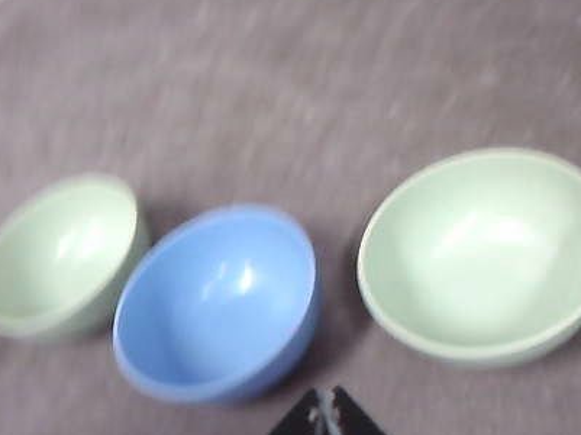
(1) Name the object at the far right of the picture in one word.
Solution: Bowl
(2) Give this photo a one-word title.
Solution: Bowls
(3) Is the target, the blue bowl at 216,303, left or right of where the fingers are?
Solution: Confirmed: left.
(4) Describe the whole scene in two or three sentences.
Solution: Three empty, glossy bowls sit in a rough row on a greyish-brown surface that looks like fabric. The middle one is blue, and the ones on either side are pale green. The image is blurry, and a dark object, probably part of the gripper, pokes in at the bottom edge.
